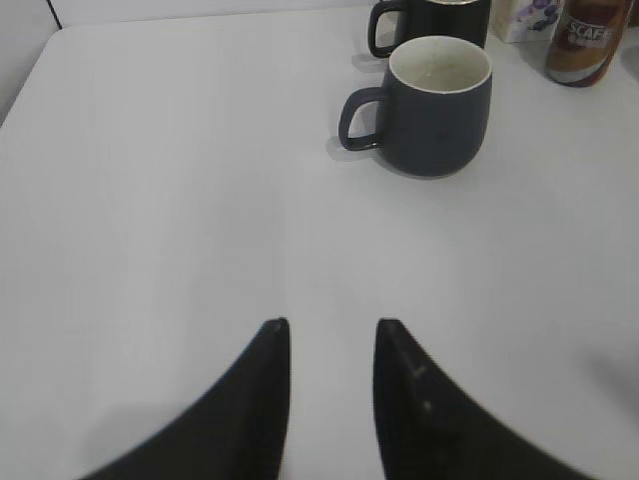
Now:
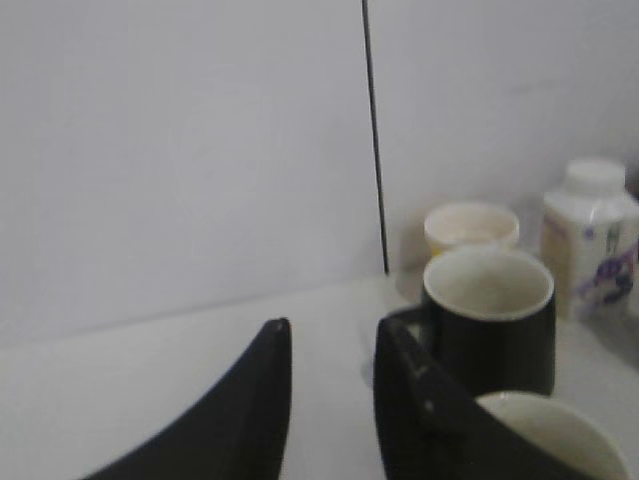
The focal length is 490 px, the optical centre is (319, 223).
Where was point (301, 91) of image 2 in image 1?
out of view
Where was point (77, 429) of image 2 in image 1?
[146, 71]
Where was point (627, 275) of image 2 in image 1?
[555, 8]
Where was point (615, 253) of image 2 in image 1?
out of view
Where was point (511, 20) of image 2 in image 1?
out of view
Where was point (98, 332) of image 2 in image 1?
[147, 20]
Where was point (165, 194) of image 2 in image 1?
out of view
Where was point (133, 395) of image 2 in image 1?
[183, 58]
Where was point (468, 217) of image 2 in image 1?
out of view
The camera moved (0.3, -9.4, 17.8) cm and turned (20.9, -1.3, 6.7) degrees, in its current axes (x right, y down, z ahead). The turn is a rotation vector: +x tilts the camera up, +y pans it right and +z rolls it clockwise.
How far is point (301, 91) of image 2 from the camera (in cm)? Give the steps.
Match in image 1: out of view, so can't triangulate
Depth by eye ≈ 40.6 cm
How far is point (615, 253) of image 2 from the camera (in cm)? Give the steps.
Match in image 1: out of view, so can't triangulate
Depth by eye ≈ 37.2 cm
